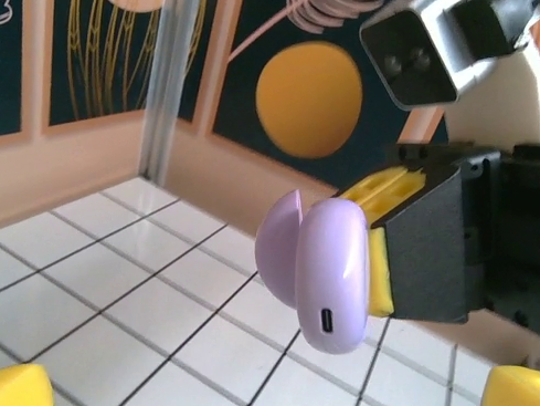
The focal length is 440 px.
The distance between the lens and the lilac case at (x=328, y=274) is 119 mm.
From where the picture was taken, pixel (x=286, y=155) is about 746 mm away.
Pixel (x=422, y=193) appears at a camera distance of 155 mm.
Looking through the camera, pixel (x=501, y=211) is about 168 mm away.
